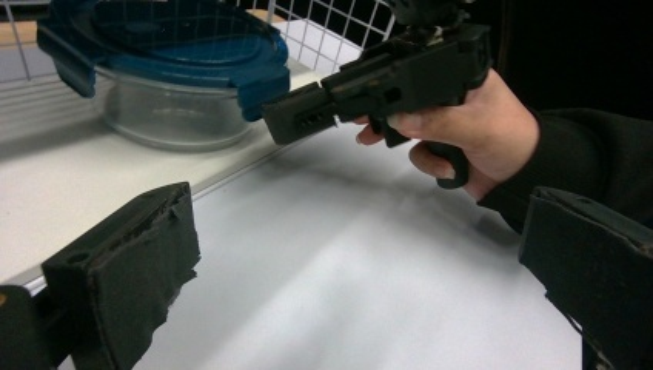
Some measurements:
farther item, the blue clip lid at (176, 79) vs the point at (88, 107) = point at (88, 107)
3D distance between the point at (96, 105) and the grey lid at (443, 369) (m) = not in frame
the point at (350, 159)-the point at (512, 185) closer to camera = point at (512, 185)
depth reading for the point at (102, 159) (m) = 0.215
